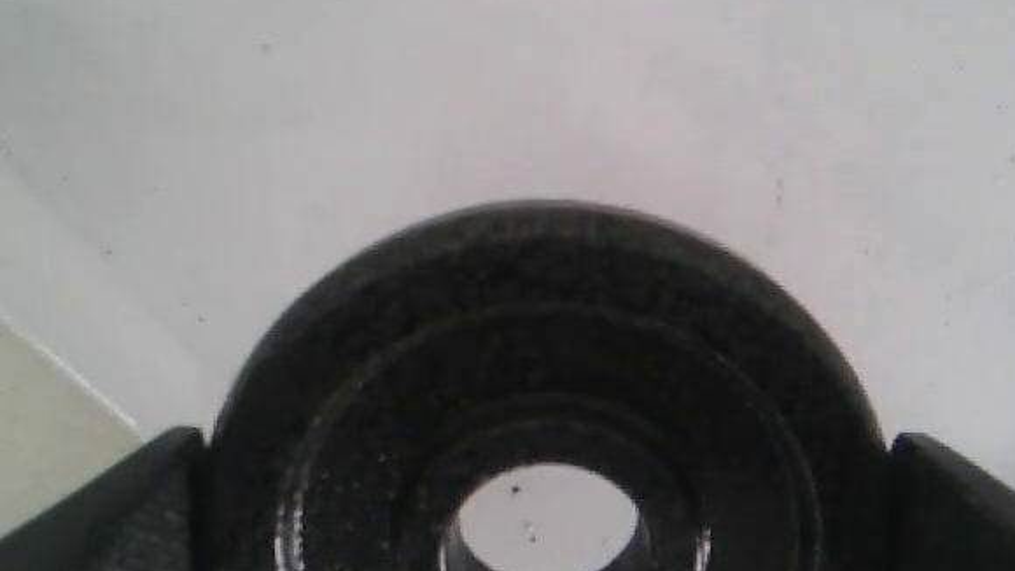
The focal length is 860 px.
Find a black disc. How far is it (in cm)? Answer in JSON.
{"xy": [496, 340], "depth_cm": 8.1}
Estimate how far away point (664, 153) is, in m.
0.159
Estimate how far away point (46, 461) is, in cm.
17.1
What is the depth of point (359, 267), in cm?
8.1
